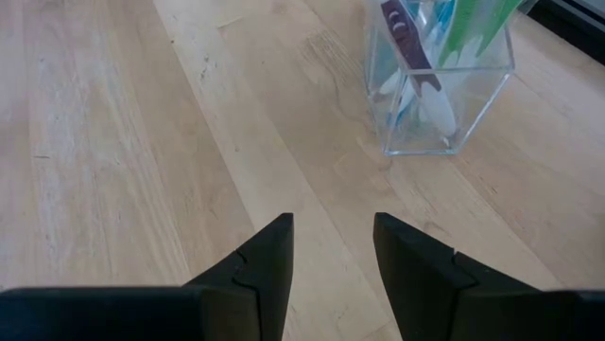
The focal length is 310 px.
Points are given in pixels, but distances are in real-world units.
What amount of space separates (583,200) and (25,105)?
0.441 m

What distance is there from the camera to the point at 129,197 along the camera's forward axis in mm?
220

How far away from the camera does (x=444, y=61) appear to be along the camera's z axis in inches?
6.84

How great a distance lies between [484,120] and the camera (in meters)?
0.226

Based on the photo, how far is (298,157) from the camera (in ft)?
0.736

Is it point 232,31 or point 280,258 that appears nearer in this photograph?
point 280,258

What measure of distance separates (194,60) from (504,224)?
11.11 inches

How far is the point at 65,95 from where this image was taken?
276 millimetres

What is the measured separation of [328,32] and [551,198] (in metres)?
0.222

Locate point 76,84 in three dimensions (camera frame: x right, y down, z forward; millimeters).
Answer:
(-212, -82, 283)

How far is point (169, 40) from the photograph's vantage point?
0.303 m

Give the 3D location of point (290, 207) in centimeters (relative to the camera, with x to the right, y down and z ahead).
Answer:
(-0.9, 2.4, 20.5)

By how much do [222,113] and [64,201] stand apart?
13.2 centimetres

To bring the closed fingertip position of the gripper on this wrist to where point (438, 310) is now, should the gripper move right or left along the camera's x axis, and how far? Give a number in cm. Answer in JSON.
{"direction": "right", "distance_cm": 1.8}

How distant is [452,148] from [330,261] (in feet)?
0.382

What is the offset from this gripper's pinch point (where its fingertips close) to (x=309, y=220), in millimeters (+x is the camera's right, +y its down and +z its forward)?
(-7, 12, 91)

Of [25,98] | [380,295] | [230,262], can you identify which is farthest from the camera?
[25,98]

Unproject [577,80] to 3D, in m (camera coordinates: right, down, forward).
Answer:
(0.212, -0.071, 0.236)

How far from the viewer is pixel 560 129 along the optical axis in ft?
0.711

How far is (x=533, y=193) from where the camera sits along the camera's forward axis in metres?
0.195

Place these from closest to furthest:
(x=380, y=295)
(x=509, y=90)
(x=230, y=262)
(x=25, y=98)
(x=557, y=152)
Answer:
1. (x=230, y=262)
2. (x=380, y=295)
3. (x=557, y=152)
4. (x=509, y=90)
5. (x=25, y=98)

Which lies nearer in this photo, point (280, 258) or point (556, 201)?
point (280, 258)

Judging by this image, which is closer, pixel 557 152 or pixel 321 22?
pixel 557 152

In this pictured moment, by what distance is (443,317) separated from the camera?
6.3cm

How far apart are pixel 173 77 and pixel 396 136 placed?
203 millimetres

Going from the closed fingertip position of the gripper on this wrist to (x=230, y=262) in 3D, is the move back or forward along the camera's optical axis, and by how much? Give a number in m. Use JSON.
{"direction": "back", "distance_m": 0.041}

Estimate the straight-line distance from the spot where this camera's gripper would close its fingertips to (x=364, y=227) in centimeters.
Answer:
9.1
